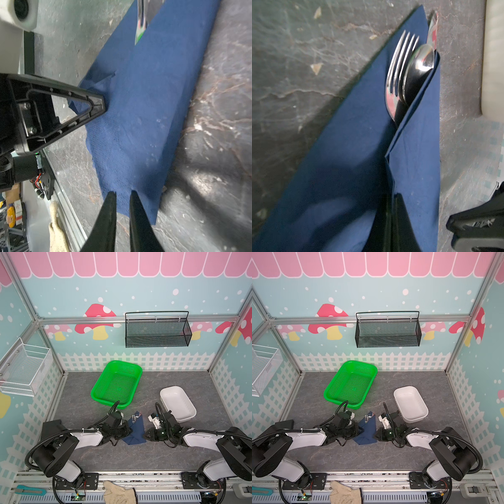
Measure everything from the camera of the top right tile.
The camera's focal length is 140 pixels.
Input: Is the spoon at (419,69) left or right of the robot hand?
Output: Right.
Input: How far to the left or right of where the gripper is pointing is the fork at (395,71)? Roughly is fine. Spell it out.
Output: Right four millimetres.
Input: Question for the scene: gripper goes 100 millimetres ahead in its facing direction — is the spoon at (419,69) still beyond it? Reply YES or NO.
Output: NO.
Input: In the gripper frame, how far must I translate up or down so I'm aligned with the spoon at (419,69)? Roughly is fine. Spell it out.
Output: Up seventy-two millimetres.
